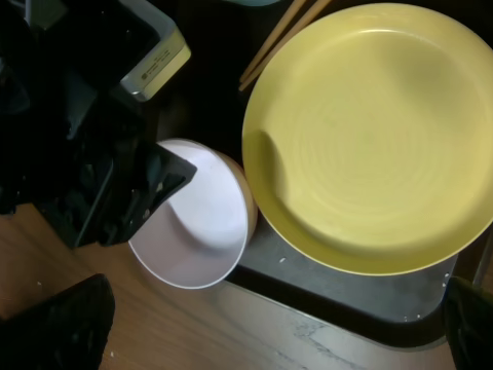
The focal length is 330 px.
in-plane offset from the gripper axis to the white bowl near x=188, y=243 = left 80 mm, down 107 mm
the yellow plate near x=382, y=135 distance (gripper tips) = 182 mm
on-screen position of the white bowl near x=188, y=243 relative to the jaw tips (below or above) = above
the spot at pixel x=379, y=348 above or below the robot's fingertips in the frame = below
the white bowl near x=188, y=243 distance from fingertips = 228 mm
